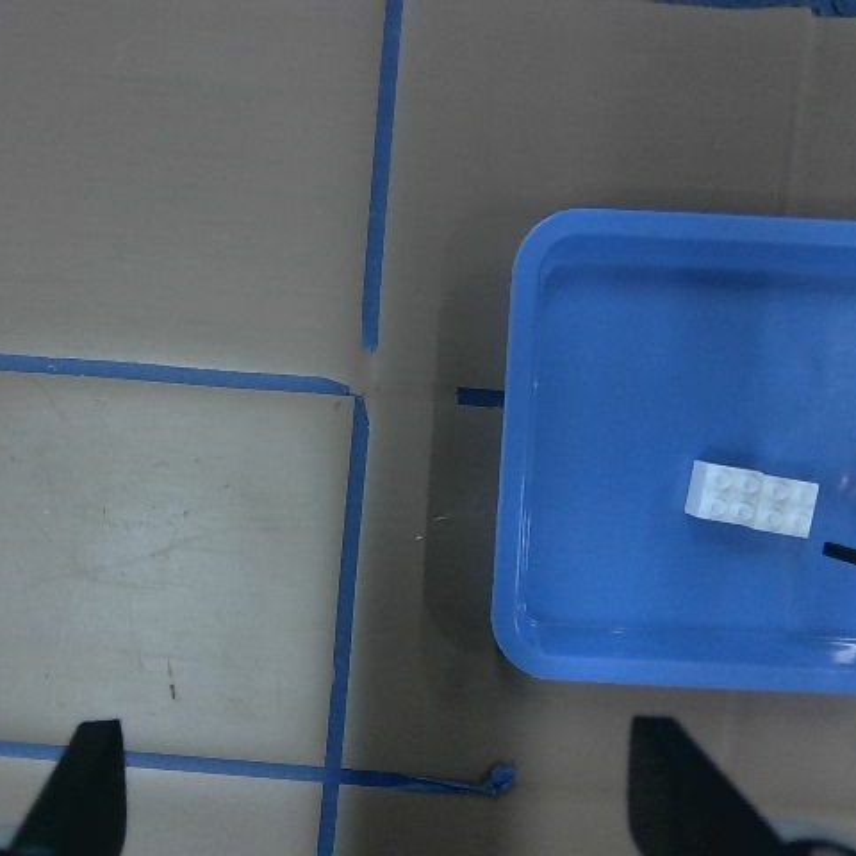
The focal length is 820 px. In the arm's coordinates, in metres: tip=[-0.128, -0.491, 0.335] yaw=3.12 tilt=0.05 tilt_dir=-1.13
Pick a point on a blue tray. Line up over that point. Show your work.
Blue tray: pixel (678, 337)
Where the gripper would land: (350, 490)
Error right in the picture ≈ 0.194 m
Error up in the picture ≈ 0.091 m
Picture right, in the arm's axes = (cos(yaw), sin(yaw)) = (cos(3.12), sin(3.12)) = (-1.000, 0.022)
Picture up, in the arm's axes = (-sin(yaw), cos(yaw)) = (-0.022, -1.000)
Move = error right × picture right + error up × picture up = 0.194 × (-1.000, 0.022) + 0.091 × (-0.022, -1.000) = (-0.196, -0.087) m
New position = tip + move = (-0.128, -0.491) + (-0.196, -0.087) = (-0.324, -0.578) m
Length of the move = √((-0.196)² + (-0.087)²) = 0.214 m
Lined up to begin with (within 0.02 m)? 0.214 ≥ 0.02, so no
